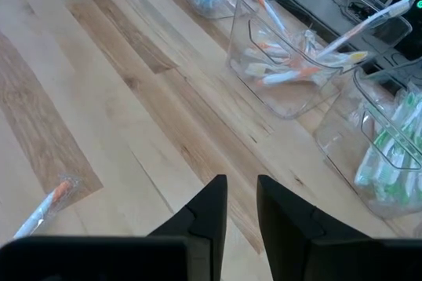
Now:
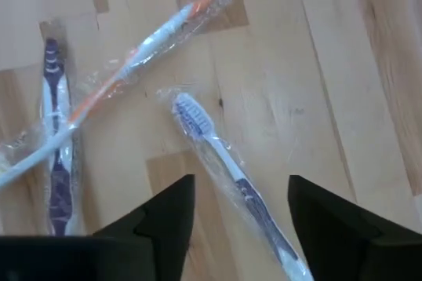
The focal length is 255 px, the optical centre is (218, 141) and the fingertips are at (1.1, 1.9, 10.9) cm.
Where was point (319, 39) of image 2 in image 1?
[156, 177]
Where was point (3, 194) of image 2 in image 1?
out of view
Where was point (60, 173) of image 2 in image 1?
out of view
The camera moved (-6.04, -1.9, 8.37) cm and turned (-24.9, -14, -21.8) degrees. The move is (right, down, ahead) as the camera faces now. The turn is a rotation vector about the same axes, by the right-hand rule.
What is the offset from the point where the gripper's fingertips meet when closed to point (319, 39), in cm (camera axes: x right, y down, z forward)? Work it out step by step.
Same point in image 1: (156, 177)
Lens distortion: small
Without the rotation = (156, 177) rotated by (24.9, 14, 21.8) degrees = (230, 52)
Shift in x = 230 - 319 = -89 px
Pixels from centre = 230 - 218 = 12 px
Depth = (focal length * move right - pixels from centre * move ahead) / shift = (255 * (-6.04) - 12 * 8.37) / (-89) = (-1540.2 - 100.44) / (-89) = -1640.64 / (-89) = 18.4 cm
Right of the camera = (x - centre x) * depth / focal length = (319 - 218) * 18.4 / 255 = 7.3 cm
Down from the camera = (y - centre y) * depth / focal length = (39 - 141) * 18.4 / 255 = -7.4 cm
Offset = (right, down, depth) - fingertips = (7.3, -7.4, 18.4) - (1.1, 1.9, 10.9) = (6.2, -9.3, 7.5) cm
Would the fingertips close on that exact spot? no
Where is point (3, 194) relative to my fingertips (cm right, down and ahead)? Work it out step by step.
Same point in image 1: out of view, so can't triangulate
Depth by eye ≈ 14.7 cm
Right of the camera = (x - centre x) * depth / focal length = (3 - 218) * 14.7 / 255 = -12.4 cm
Down from the camera = (y - centre y) * depth / focal length = (194 - 141) * 14.7 / 255 = 3.1 cm
Offset = (right, down, depth) - fingertips = (-12.4, 3.1, 14.7) - (1.1, 1.9, 10.9) = (-13.5, 1.2, 3.8) cm
Would the fingertips close on that exact spot? no
